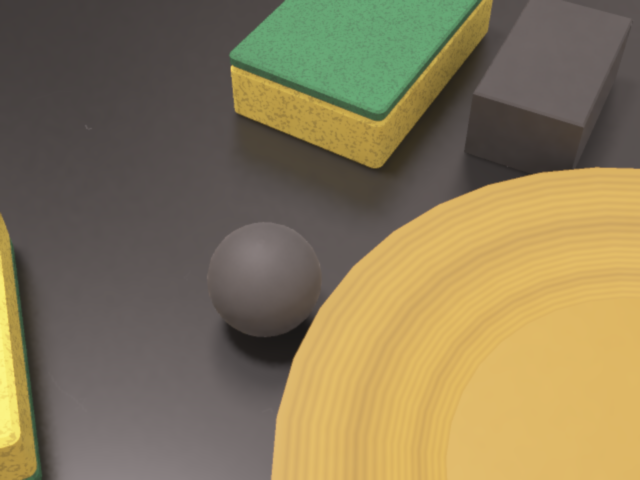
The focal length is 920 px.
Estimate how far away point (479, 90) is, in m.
0.367
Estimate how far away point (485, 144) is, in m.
0.383
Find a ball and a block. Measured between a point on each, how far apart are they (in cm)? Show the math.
Ball: at (264, 279), depth ≈ 30.2 cm
Block: at (546, 86), depth ≈ 36.9 cm
Offset across the image ≈ 13.2 cm
Depth offset = 36.9 - 30.2 = 6.7 cm
Total distance = sqrt(offset across the image^2 + depth offset^2) = sqrt(13.2^2 + 6.7^2) = 14.8 cm
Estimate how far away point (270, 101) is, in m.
0.390
